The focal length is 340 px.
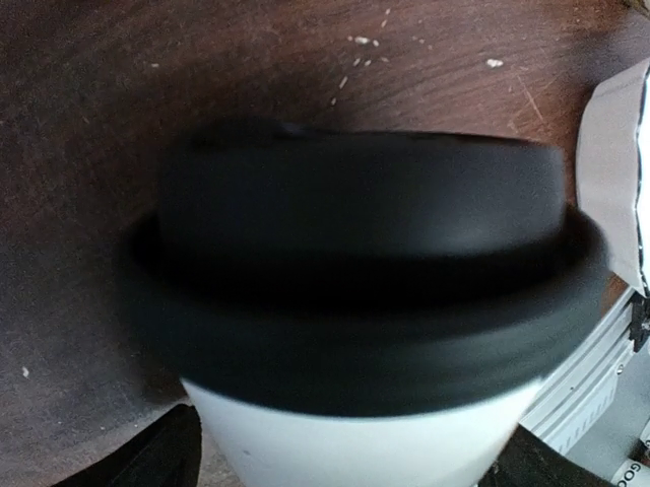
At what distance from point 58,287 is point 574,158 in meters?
0.234

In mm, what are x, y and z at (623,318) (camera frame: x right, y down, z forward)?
(236, 53, 207)

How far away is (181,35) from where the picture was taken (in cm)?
8.3

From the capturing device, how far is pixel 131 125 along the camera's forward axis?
8.5 cm

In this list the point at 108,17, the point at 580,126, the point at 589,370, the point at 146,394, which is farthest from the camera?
the point at 589,370

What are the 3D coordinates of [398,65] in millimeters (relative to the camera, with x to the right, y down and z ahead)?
(23, -67, 107)

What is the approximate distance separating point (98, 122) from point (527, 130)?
0.168m

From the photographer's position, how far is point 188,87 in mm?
88

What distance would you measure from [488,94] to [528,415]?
0.191m

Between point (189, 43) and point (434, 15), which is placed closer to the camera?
point (189, 43)

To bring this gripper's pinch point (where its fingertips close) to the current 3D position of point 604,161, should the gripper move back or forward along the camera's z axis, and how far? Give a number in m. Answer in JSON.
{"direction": "forward", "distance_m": 0.030}

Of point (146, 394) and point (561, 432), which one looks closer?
point (146, 394)

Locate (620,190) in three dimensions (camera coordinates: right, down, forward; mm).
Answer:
(130, -29, 116)

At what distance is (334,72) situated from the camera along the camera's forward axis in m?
0.101

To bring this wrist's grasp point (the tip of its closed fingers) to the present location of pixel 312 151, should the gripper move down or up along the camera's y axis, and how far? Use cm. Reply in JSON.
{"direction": "up", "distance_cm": 7.2}

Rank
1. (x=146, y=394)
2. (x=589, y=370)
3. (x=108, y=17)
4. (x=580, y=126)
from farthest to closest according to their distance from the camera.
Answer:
(x=589, y=370), (x=580, y=126), (x=146, y=394), (x=108, y=17)

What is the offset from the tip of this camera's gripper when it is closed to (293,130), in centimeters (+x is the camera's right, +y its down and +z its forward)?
(-1.4, -9.1, 0.8)

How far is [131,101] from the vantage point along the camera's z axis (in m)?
0.083

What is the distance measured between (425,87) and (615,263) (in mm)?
137

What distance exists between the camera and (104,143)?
0.083 meters

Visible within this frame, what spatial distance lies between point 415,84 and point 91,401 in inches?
6.53

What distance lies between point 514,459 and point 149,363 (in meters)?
0.115

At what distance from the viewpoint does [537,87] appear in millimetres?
130

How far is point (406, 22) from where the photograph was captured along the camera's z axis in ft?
0.342

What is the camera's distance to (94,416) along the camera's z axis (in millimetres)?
97

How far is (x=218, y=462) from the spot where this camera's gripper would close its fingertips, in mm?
63
